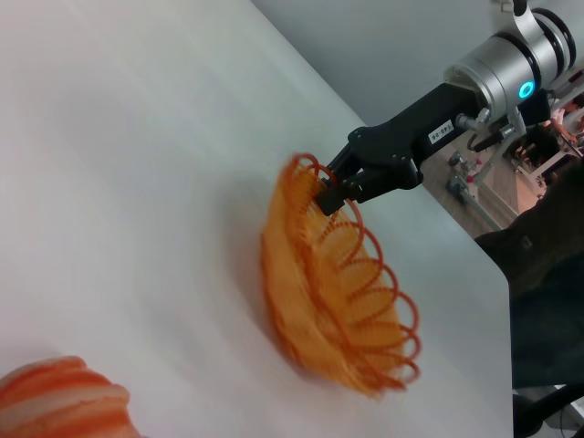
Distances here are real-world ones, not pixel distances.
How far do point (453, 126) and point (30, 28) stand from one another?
0.283 meters

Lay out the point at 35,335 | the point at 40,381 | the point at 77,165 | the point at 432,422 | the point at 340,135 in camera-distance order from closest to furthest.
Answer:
1. the point at 40,381
2. the point at 35,335
3. the point at 77,165
4. the point at 432,422
5. the point at 340,135

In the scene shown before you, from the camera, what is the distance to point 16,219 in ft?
0.851

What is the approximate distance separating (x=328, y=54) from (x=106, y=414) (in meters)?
0.685

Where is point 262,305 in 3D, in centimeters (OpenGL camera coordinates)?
(-1.4, -5.2, -34.1)

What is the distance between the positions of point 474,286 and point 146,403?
0.465 m

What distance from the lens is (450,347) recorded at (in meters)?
0.482

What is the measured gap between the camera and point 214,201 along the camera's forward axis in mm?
380

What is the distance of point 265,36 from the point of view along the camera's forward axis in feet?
2.265

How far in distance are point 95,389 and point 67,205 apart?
0.416 feet

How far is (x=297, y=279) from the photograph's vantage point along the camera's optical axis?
12.60 inches

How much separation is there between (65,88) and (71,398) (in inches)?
9.10

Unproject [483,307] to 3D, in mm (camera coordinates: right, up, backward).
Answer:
(211, -93, -599)

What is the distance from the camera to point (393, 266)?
0.510 meters

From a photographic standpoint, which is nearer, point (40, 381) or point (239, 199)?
point (40, 381)

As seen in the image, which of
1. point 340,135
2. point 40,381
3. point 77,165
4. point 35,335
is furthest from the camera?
point 340,135

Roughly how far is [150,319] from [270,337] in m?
0.081

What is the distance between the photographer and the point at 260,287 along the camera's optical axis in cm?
35.1

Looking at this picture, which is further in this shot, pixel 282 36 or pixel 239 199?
pixel 282 36

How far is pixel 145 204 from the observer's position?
32.7cm

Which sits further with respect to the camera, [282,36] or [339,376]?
[282,36]

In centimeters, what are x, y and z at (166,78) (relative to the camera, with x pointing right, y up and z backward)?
(-9.5, 11.5, -44.7)

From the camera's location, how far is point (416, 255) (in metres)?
0.567
